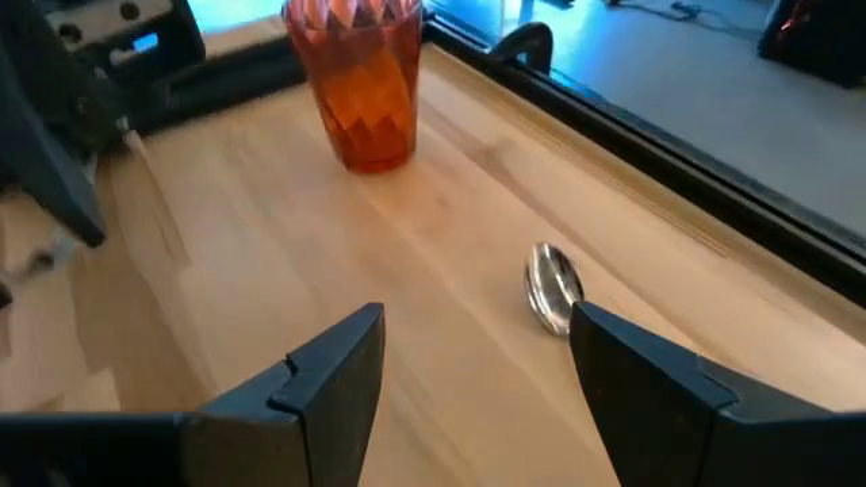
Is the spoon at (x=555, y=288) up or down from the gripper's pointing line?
down
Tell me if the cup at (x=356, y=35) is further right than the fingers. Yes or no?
no
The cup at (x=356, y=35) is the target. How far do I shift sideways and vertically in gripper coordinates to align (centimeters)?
6.3 cm to the left / 8.2 cm up
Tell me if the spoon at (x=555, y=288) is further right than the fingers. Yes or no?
yes
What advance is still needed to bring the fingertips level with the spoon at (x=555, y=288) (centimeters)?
approx. 13.0 cm
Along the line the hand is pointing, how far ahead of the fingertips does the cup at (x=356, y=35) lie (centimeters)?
approx. 19.7 cm
